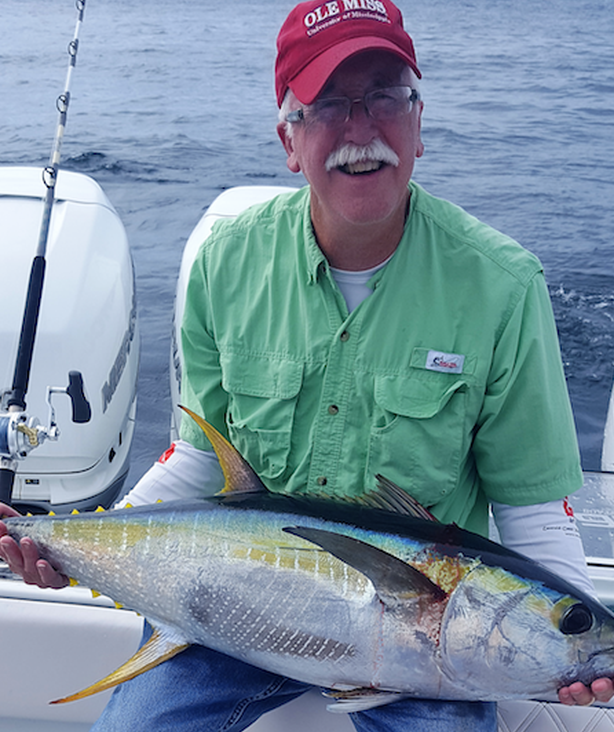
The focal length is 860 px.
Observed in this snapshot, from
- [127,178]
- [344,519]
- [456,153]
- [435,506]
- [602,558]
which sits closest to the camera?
[344,519]

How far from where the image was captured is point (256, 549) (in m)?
1.51

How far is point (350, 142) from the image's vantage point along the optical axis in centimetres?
168

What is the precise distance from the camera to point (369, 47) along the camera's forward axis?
169 cm

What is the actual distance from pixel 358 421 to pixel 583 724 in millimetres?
740

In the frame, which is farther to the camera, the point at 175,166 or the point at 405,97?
the point at 175,166

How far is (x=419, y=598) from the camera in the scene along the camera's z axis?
1.38 metres

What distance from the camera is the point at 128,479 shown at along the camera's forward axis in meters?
4.85

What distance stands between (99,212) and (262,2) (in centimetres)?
7311

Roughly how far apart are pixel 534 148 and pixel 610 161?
1.49 meters

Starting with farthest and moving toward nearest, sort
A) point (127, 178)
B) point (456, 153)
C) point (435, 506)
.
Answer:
point (456, 153)
point (127, 178)
point (435, 506)

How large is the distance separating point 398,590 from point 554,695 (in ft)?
1.03

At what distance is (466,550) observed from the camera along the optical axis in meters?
1.43

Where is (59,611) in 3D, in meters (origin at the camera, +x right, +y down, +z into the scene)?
(-0.55, 0.55, 1.92)

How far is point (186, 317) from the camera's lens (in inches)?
76.7

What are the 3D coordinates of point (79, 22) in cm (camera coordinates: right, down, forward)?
(-94, -142, 350)

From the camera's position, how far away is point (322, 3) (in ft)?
5.90

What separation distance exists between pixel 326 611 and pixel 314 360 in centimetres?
55

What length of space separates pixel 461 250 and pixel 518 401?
330 millimetres

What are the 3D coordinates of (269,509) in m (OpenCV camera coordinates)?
(-0.07, 0.26, 1.56)

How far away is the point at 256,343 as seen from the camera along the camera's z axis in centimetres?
186

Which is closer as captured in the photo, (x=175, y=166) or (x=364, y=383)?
(x=364, y=383)

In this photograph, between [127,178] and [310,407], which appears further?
[127,178]
